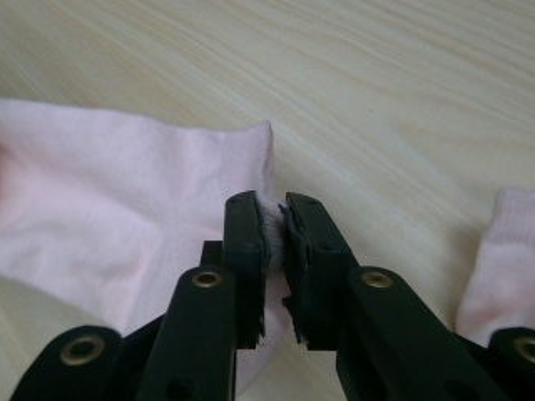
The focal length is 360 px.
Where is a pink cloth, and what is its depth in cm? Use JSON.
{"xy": [81, 233], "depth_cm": 14.3}
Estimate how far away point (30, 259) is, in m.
0.14
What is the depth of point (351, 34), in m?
0.19
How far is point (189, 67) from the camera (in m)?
0.20
